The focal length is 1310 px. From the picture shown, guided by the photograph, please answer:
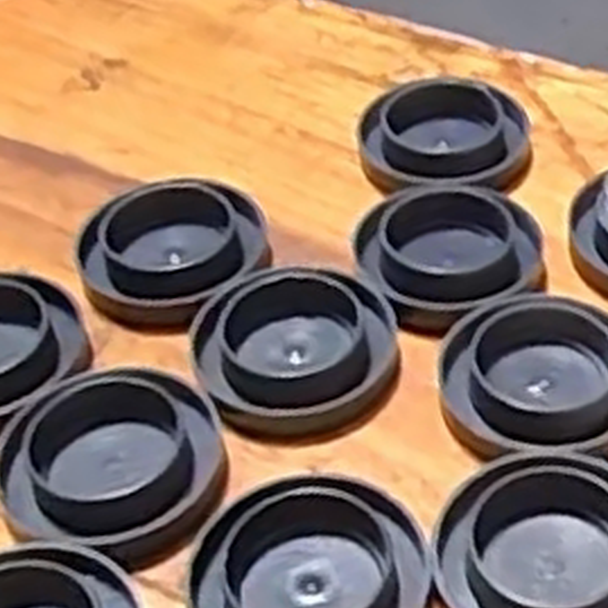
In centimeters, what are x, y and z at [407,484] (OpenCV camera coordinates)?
(1.6, 2.7, 19.9)

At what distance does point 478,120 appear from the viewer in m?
0.259

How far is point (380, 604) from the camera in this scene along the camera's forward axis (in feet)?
0.599

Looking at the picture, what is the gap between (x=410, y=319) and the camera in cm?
22.1

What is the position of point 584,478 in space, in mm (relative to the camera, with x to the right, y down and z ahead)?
(41, 25, 189)

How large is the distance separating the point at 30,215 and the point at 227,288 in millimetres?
50

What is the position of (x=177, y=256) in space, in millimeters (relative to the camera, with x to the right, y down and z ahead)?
(-22, -9, 239)

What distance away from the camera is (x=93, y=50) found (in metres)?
0.292

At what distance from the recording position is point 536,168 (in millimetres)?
251

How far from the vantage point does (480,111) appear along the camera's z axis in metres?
0.259

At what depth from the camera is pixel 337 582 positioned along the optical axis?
185 millimetres

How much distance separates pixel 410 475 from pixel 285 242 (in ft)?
0.186

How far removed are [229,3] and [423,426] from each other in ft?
0.444

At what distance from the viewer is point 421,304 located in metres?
0.219

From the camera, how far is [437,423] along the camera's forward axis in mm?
207
